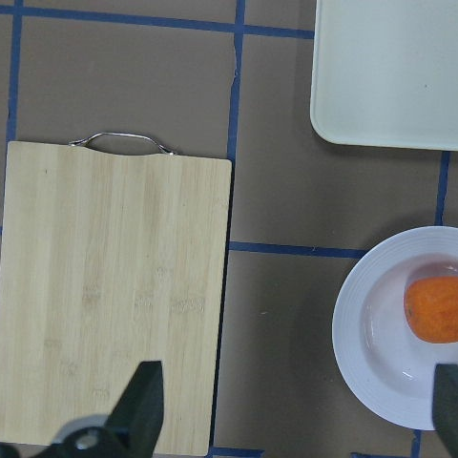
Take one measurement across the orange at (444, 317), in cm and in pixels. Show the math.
True span ≈ 6.7 cm
Endpoints: (438, 277), (448, 342)
Span in the image = sqrt((448 - 438)^2 + (342 - 277)^2) = 66 px
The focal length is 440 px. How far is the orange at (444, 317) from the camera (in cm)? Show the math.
Depth = focal length * true span / span in the image = 440 * 6.7 / 66 = 44.7 cm
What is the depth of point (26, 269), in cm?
49.8
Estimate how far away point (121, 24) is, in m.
0.489
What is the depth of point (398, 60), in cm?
49.5
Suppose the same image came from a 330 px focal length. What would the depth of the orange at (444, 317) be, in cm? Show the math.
Depth = focal length * true span / span in the image = 330 * 6.7 / 66 = 33.5 cm
